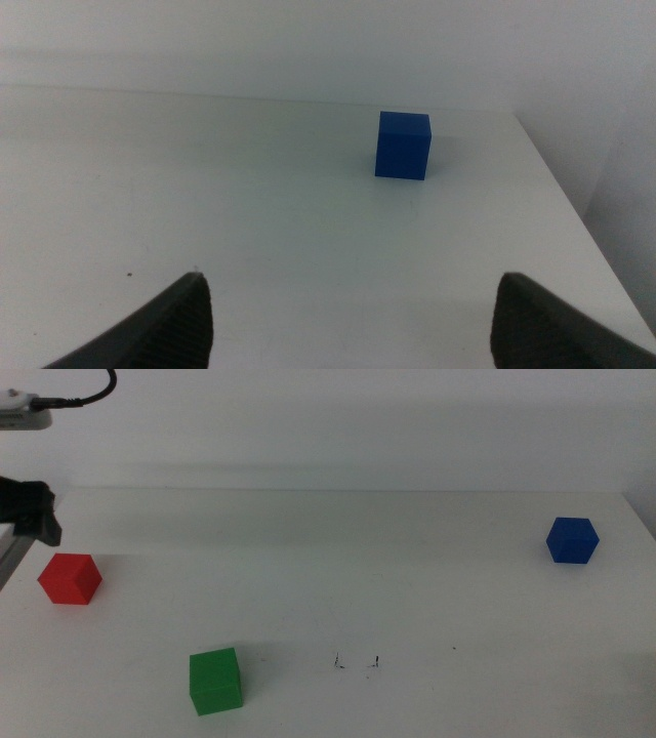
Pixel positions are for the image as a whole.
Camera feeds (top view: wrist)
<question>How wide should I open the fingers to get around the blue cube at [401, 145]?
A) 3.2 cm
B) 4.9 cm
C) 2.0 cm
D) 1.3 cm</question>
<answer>B) 4.9 cm</answer>
